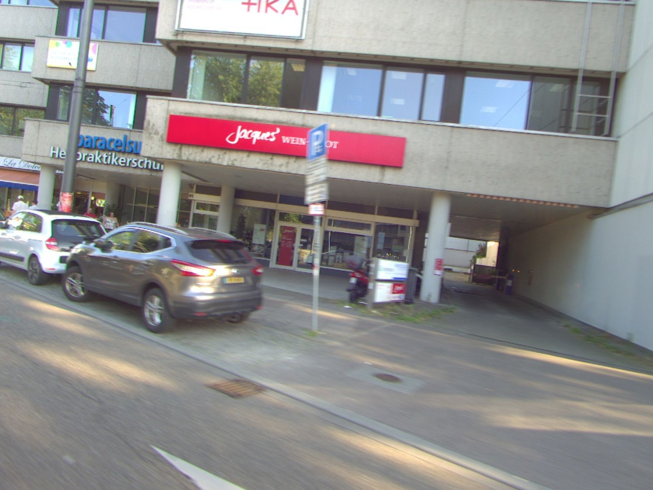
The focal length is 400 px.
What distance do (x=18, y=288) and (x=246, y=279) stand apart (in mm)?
5405

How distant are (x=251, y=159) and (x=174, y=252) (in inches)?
305

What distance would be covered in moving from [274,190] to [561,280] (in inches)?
481

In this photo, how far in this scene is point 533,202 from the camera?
12.1m

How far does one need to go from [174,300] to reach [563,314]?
1315 centimetres

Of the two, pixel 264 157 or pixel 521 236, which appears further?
pixel 521 236

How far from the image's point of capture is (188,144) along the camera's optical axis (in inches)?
540

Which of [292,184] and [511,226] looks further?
[511,226]

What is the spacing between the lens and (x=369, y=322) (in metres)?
8.60

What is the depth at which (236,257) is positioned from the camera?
668cm

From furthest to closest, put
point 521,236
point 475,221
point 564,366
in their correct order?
1. point 521,236
2. point 475,221
3. point 564,366

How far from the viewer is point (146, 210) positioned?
25.9m

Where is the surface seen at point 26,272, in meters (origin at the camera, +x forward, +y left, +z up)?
(10.37, 7.43, -0.68)

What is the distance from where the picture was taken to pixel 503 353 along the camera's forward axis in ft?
23.3

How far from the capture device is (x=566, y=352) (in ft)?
25.5

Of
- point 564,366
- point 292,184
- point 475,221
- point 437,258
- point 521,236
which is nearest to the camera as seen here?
point 564,366

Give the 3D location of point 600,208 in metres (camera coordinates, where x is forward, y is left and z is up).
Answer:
(12.03, -8.44, 1.09)

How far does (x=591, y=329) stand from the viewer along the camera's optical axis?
11100mm

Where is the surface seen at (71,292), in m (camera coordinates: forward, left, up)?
(7.81, 4.79, -0.87)

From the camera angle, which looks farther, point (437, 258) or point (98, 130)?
point (98, 130)

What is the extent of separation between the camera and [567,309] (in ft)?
43.9

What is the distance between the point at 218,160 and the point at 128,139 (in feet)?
27.5

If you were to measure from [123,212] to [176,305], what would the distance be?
76.7 ft
